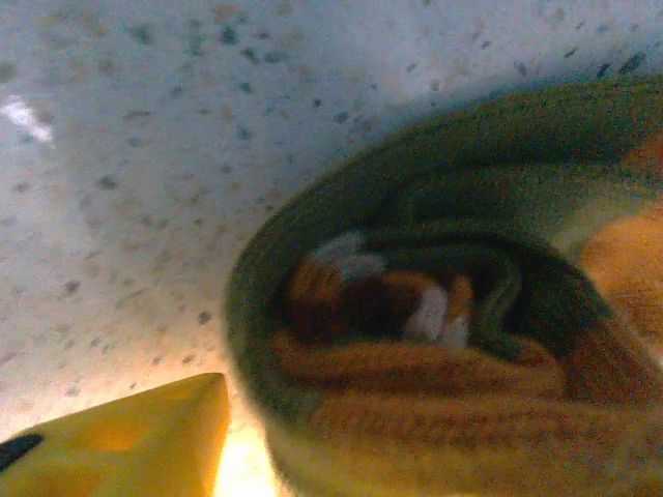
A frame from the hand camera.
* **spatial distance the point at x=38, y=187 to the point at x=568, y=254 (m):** 0.109
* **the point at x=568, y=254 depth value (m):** 0.094
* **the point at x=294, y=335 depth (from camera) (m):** 0.084
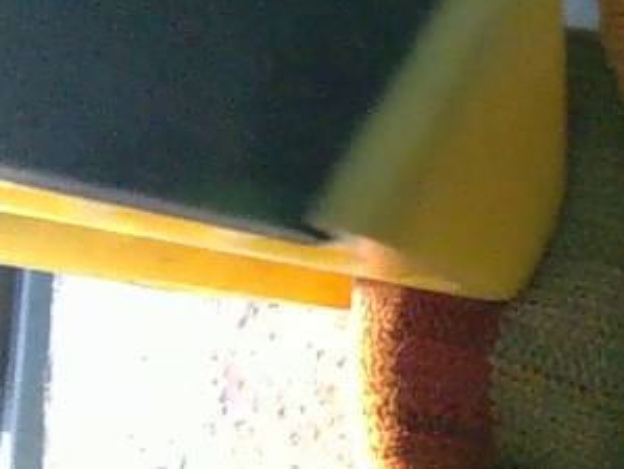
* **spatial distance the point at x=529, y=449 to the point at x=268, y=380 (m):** 0.092
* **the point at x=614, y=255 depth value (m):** 0.086
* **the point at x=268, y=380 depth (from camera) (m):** 0.173
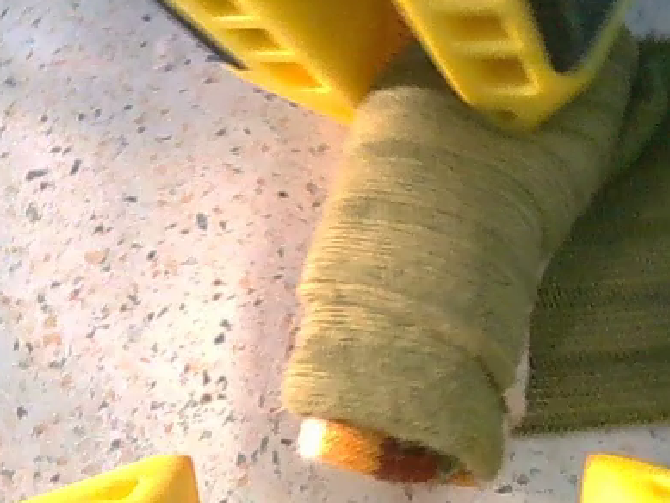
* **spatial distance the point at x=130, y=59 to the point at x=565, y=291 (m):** 0.129
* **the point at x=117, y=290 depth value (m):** 0.159
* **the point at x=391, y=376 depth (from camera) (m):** 0.105
